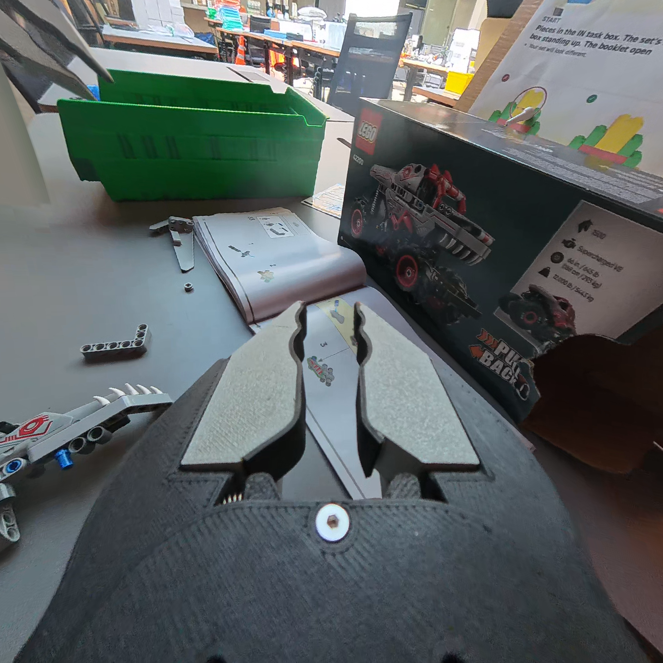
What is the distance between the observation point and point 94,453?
159 millimetres

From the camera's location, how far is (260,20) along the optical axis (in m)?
4.282

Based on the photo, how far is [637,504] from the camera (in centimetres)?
17.4

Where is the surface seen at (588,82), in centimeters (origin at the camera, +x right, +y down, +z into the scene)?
(22.2, -21.5, 24.0)

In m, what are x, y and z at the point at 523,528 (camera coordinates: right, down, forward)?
(0.036, 0.037, 0.053)

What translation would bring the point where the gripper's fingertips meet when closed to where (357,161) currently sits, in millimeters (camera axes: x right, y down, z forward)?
(26, -148, 112)

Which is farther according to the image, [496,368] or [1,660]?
[496,368]

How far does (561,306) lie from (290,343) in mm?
154

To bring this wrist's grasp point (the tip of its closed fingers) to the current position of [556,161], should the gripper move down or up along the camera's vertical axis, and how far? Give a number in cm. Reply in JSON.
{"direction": "up", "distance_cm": 8.6}

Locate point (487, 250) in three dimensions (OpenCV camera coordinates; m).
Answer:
(0.102, -0.053, 0.182)

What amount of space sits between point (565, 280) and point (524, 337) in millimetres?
42

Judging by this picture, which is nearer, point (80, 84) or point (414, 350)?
point (414, 350)

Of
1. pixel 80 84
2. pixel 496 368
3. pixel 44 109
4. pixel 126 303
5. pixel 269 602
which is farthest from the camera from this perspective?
pixel 44 109

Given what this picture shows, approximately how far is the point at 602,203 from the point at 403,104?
0.193 m

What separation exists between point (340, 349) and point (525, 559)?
18.1cm

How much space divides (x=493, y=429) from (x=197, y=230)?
0.345 meters

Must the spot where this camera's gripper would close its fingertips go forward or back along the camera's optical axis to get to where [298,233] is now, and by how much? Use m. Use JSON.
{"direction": "forward", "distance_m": 0.190}

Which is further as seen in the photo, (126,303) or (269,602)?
(126,303)

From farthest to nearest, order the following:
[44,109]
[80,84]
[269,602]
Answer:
1. [44,109]
2. [80,84]
3. [269,602]

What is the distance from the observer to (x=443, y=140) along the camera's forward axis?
0.612 ft

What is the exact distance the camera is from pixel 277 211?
379mm

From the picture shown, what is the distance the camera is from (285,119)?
1.104 ft

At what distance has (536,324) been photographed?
169 mm

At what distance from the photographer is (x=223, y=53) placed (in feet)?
16.251

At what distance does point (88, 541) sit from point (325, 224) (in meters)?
0.373

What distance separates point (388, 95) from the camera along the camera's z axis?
50.10 inches

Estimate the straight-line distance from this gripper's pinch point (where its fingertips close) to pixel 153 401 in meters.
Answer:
0.122
